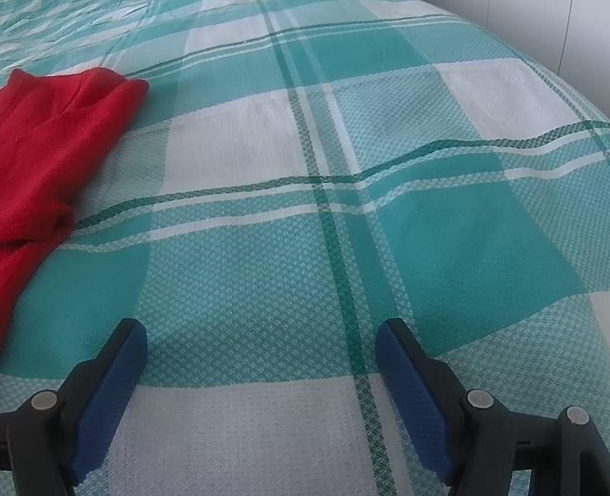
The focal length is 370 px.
Input: Estimate depth: the spot at pixel column 375, row 189.
Output: ~0.161 meters
Input: the bedspread located at column 375, row 173 further than 0.3 meters from cam
(Y/N)
(Use none if it's out of view.)
Output: N
Input: Does the spot at pixel column 211, row 52 or the spot at pixel column 91, row 169 sit farther from the camera?
Output: the spot at pixel column 211, row 52
